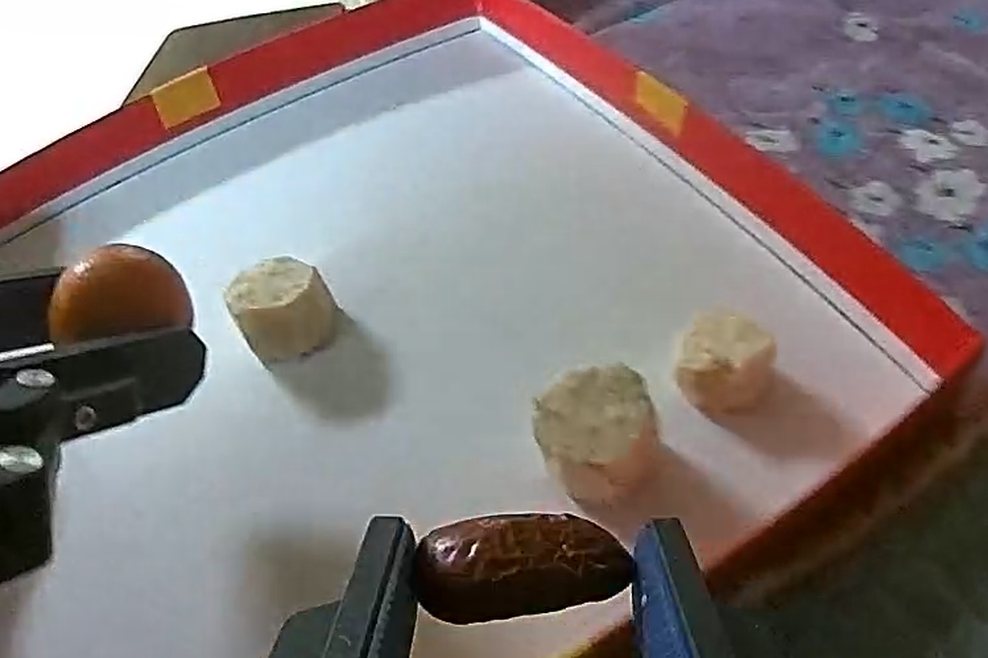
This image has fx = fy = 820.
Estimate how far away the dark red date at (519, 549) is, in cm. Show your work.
Physical size ≈ 1.6 cm
Opposite edges: (515, 513), (529, 616)
Size in the image = √((529 − 515)² + (616 − 513)²) = 104 px
Distance = focal length × physical size / size in the image = 820 × 1.6 / 104 = 12.6 cm
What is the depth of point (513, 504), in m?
0.190
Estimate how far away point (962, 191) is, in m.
0.251
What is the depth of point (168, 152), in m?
0.300
